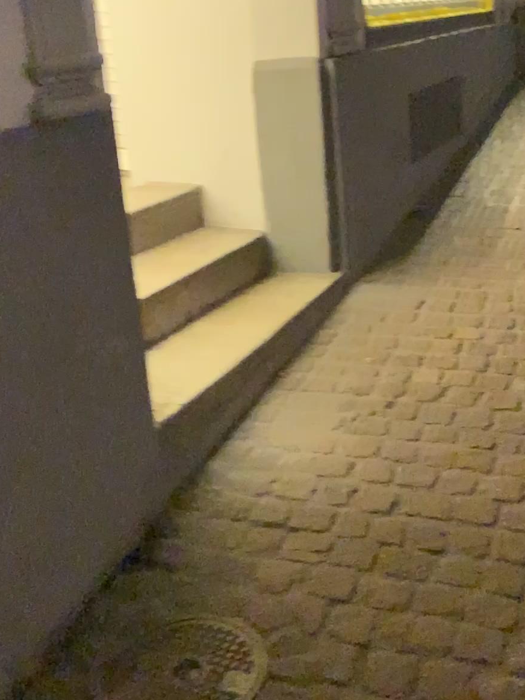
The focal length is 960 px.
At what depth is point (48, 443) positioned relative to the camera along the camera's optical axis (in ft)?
6.02

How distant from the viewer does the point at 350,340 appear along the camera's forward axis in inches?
120

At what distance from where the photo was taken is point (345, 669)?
1.76 meters

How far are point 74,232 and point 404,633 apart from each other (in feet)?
3.30

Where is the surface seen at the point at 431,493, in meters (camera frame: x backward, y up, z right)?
(-2.25, -0.34, 0.40)

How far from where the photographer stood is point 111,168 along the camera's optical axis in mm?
1974

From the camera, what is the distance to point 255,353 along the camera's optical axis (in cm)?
280

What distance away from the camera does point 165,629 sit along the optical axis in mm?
1905

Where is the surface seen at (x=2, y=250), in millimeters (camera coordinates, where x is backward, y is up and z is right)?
(-1671, 174, -450)

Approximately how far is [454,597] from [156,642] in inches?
23.5

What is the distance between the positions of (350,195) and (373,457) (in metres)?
1.34

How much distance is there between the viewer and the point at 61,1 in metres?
1.76

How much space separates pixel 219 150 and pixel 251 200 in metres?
0.23

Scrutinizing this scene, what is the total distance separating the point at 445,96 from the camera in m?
4.59

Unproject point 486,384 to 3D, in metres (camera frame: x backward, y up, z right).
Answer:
(-2.71, -0.10, 0.64)

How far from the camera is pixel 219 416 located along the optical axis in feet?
8.41

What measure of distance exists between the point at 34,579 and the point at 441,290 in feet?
6.51

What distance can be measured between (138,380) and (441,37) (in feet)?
9.77
